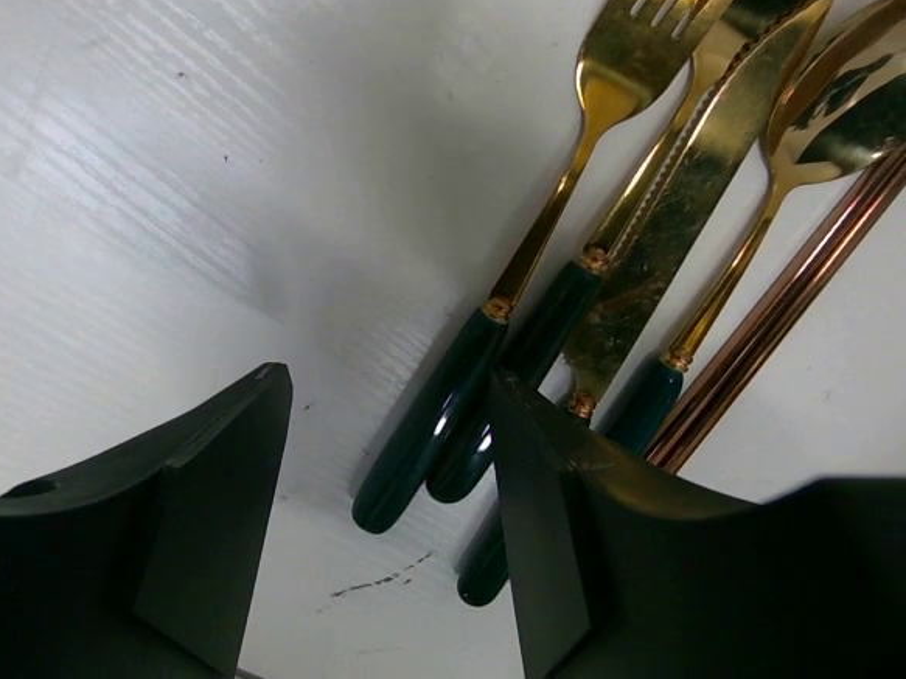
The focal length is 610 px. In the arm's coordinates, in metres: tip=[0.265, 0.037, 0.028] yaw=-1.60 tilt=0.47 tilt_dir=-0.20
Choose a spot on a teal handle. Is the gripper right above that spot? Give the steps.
Teal handle: at (456, 387)
Going straight down, the gripper lands at: (381, 344)
Gap right in the image ≈ 0.020 m
Gap up in the image ≈ -0.009 m
Image right, in the arm's axes = (cos(yaw), sin(yaw)) = (cos(-1.60), sin(-1.60)) = (-0.029, -1.000)
Image up, in the arm's axes = (-sin(yaw), cos(yaw)) = (1.000, -0.029)
Move = gap right × image right + gap up × image up = 0.020 × (-0.029, -1.000) + (-0.009) × (1.000, -0.029) = (-0.010, -0.020) m
New position = tip + move = (0.265, 0.037) + (-0.010, -0.020) = (0.255, 0.017) m
Length of the move = √((-0.010)² + (-0.020)²) = 0.022 m
Lined up (within 0.02 m)? 0.022 ≥ 0.02, so no
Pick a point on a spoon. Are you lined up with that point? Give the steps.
Spoon: at (838, 118)
Going straight down, the gripper lands at: (381, 344)
Gap right in the image ≈ 0.100 m
Gap up in the image ≈ 0.062 m
Image right, in the arm's axes = (cos(yaw), sin(yaw)) = (cos(-1.60), sin(-1.60)) = (-0.029, -1.000)
Image up, in the arm's axes = (-sin(yaw), cos(yaw)) = (1.000, -0.029)
Move = gap right × image right + gap up × image up = 0.100 × (-0.029, -1.000) + 0.062 × (1.000, -0.029) = (0.059, -0.102) m
New position = tip + move = (0.265, 0.037) + (0.059, -0.102) = (0.324, -0.065) m
Length of the move = √(0.059² + (-0.102)²) = 0.118 m
Lined up (within 0.02 m)? 0.118 ≥ 0.02, so no
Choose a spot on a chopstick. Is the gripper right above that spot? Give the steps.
Chopstick: at (752, 344)
Going straight down, the gripper lands at: (381, 344)
Gap right in the image ≈ 0.105 m
Gap up in the image ≈ -0.002 m
Image right, in the arm's axes = (cos(yaw), sin(yaw)) = (cos(-1.60), sin(-1.60)) = (-0.029, -1.000)
Image up, in the arm's axes = (-sin(yaw), cos(yaw)) = (1.000, -0.029)
Move = gap right × image right + gap up × image up = 0.105 × (-0.029, -1.000) + (-0.002) × (1.000, -0.029) = (-0.005, -0.105) m
New position = tip + move = (0.265, 0.037) + (-0.005, -0.105) = (0.260, -0.068) m
Length of the move = √((-0.005)² + (-0.105)²) = 0.105 m
Lined up (within 0.02 m)? 0.105 ≥ 0.02, so no
